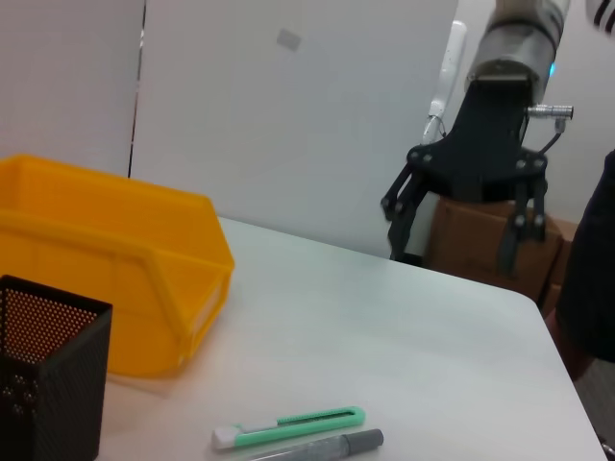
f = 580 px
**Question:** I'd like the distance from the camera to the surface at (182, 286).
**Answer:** 21.7 inches

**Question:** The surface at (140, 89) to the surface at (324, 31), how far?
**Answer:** 10.6 inches

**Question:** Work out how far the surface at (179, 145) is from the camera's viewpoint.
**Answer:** 33.3 inches

